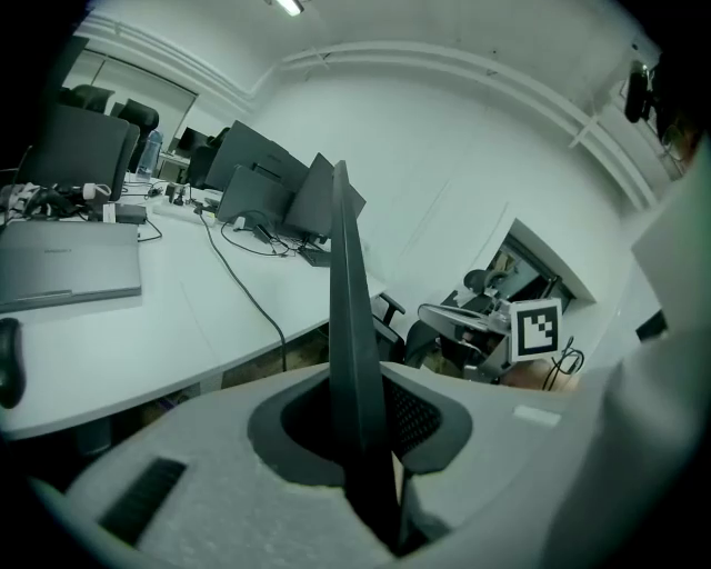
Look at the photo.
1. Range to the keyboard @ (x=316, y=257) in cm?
84.4 cm
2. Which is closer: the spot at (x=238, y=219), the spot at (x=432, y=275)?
The spot at (x=238, y=219)
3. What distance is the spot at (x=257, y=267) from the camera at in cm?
48.6 cm
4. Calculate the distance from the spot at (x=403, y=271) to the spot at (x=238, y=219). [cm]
116.8 cm
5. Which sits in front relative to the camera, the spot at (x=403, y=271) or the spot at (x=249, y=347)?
The spot at (x=249, y=347)
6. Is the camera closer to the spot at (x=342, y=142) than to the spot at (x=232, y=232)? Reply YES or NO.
NO
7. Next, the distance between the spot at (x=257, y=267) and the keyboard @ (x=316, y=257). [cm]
38.2 cm
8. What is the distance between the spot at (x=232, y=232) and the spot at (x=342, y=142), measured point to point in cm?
164.2 cm
